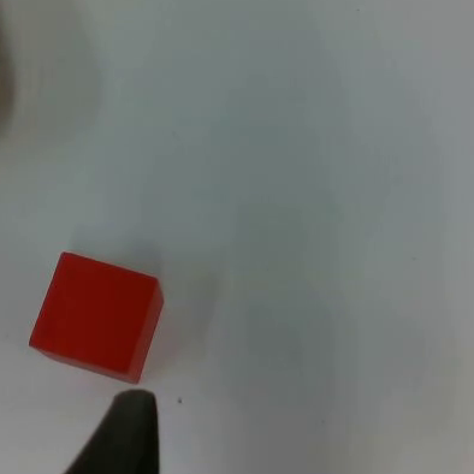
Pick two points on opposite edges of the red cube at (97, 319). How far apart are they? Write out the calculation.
True span: about 5.1 cm
Opposite edges: (82, 367), (115, 265)
Span in pixels = sqrt((115 - 82)^2 + (367 - 265)^2) = 107 px
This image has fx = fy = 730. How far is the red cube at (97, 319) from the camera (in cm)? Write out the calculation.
Distance from the camera = focal length * true span / span in pixels = 730 * 5.1 / 107 = 34.8 cm
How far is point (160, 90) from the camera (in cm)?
43.8
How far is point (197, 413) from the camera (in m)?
0.380
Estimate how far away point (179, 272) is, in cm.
40.3
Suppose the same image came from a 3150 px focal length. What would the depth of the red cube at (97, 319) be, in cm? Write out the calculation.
Distance from the camera = focal length * true span / span in pixels = 3150 * 5.1 / 107 = 150.1 cm
